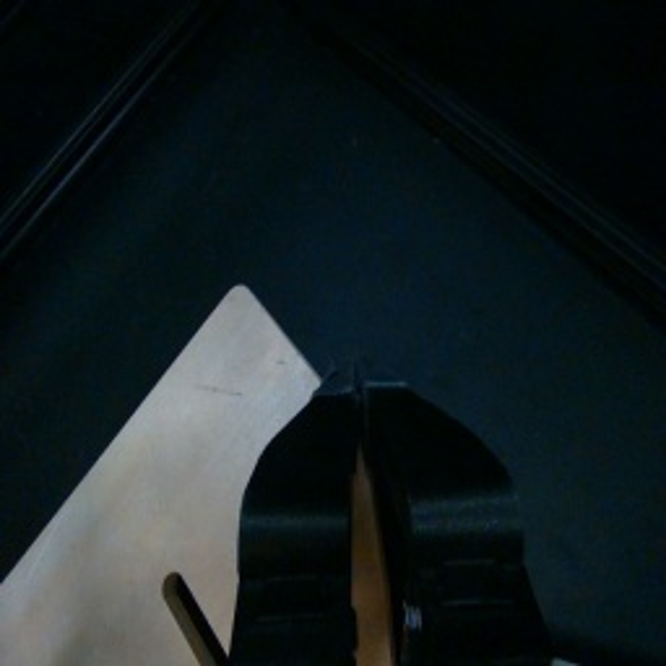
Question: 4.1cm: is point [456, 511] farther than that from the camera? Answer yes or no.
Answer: Yes

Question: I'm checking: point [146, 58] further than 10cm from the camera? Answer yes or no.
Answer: Yes

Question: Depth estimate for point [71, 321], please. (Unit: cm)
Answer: 29.9

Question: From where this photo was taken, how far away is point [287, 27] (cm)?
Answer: 34.8

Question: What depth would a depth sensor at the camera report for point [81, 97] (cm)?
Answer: 34.0

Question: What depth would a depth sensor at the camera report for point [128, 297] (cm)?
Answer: 29.9

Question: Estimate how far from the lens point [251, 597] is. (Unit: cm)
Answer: 7.1

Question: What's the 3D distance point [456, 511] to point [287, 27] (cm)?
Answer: 35.8

